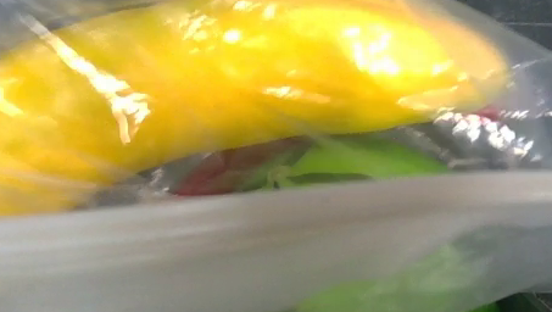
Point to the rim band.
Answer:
(208, 269)

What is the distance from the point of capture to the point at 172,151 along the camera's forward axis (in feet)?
0.38

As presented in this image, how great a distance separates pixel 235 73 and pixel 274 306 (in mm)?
48

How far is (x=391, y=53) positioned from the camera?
11.4 cm

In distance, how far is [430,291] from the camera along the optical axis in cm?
10.5

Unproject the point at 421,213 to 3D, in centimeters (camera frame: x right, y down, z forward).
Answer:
(3.0, 1.2, 10.6)

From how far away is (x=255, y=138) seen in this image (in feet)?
0.38

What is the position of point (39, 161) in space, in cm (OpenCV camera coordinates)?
(-4.8, 0.2, 11.7)

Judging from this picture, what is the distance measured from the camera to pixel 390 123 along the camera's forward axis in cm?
11.5

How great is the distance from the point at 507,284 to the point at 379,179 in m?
0.04

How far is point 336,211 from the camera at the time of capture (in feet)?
0.35

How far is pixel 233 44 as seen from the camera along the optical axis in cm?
11.4

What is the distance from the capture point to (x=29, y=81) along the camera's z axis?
4.64 inches

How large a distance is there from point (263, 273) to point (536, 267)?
6.2 centimetres
